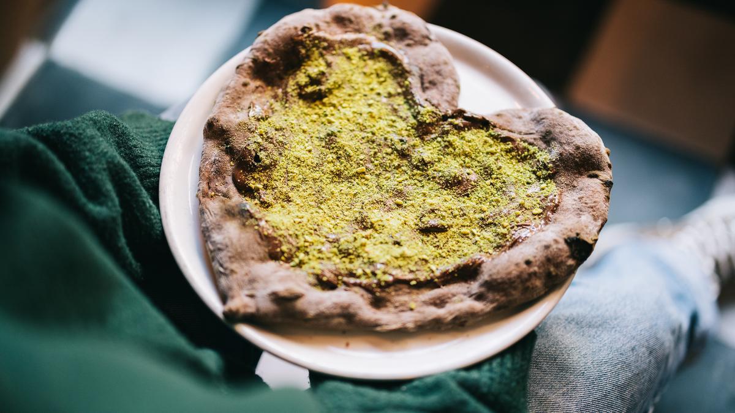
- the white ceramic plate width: 10.2 inches
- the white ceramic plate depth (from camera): 18.1 inches
